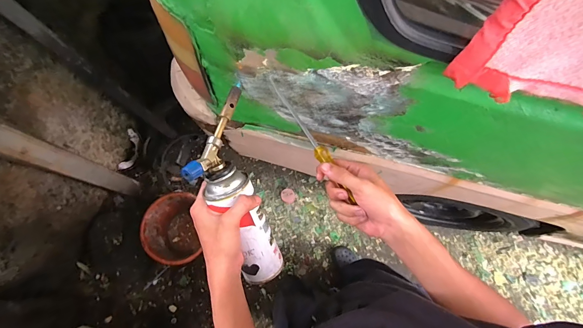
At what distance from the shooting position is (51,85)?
3.313 ft

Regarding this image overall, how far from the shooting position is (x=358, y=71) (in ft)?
1.362

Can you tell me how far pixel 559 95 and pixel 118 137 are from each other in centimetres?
147.1

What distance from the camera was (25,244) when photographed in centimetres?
105.7

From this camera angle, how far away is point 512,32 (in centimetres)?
31.0

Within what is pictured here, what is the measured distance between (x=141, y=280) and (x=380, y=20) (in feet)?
4.632

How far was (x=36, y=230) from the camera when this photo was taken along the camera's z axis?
1.093m

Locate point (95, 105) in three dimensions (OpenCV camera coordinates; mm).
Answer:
(-752, -223, 1233)

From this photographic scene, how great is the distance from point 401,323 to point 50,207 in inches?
48.65

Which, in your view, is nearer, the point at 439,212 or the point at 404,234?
the point at 404,234

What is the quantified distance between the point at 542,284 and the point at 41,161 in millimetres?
1951

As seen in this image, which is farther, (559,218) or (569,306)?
(569,306)

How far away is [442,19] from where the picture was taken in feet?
1.262

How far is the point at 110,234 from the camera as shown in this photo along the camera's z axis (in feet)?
4.340

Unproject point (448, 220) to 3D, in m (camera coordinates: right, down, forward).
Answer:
(0.631, 0.228, 1.293)

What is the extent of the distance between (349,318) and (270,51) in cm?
37.8

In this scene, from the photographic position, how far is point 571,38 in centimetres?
30.4

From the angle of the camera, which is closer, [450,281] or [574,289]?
[450,281]

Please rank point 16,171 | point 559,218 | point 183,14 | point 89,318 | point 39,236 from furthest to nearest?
1. point 89,318
2. point 39,236
3. point 16,171
4. point 559,218
5. point 183,14

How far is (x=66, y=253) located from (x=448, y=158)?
138.6cm

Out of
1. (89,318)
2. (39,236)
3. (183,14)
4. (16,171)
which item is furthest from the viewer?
(89,318)

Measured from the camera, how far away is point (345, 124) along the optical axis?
570 millimetres

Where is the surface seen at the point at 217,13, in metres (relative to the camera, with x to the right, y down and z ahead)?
(-0.086, -0.175, 0.372)
